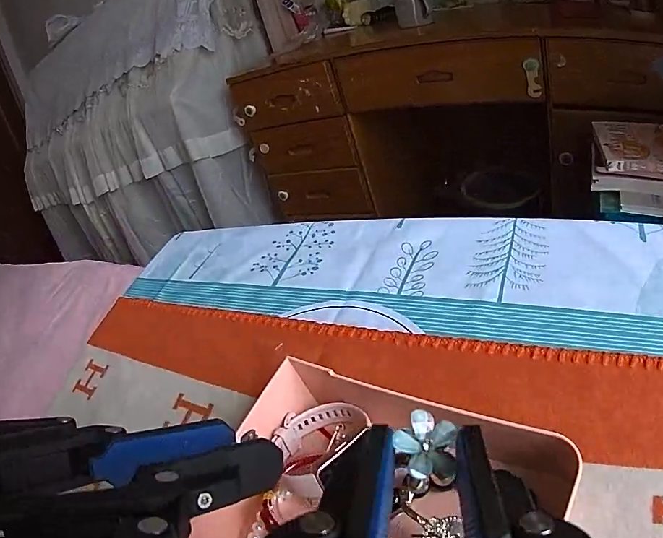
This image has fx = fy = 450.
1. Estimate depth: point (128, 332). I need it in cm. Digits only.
45.0
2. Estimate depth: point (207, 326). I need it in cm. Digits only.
40.4
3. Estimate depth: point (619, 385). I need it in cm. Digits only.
21.5
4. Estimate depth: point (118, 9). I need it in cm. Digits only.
129.8
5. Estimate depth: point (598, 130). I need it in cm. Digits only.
65.7
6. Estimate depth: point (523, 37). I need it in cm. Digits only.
75.7
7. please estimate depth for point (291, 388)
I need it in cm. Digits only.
26.8
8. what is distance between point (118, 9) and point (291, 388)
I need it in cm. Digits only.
166.9
